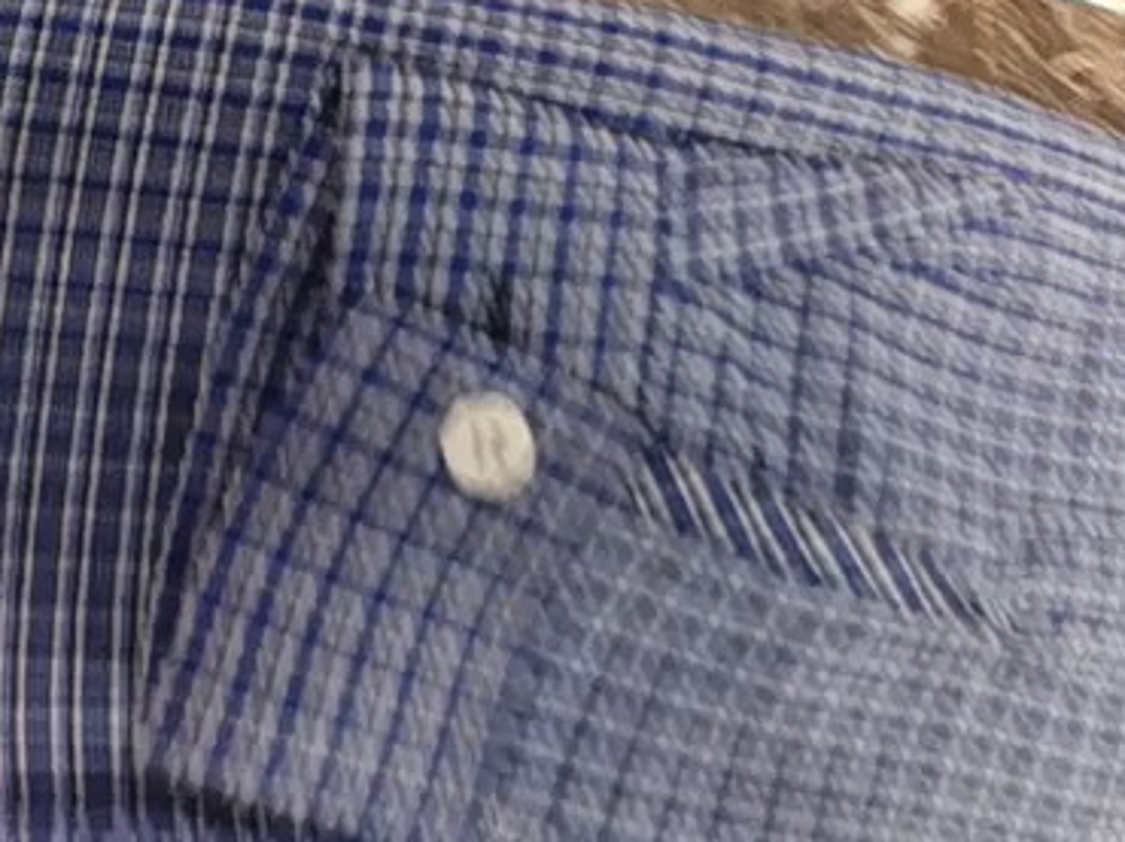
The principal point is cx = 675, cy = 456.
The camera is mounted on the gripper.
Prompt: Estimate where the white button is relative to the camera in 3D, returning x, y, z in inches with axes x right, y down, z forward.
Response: (-1.0, 0.0, 5.8)

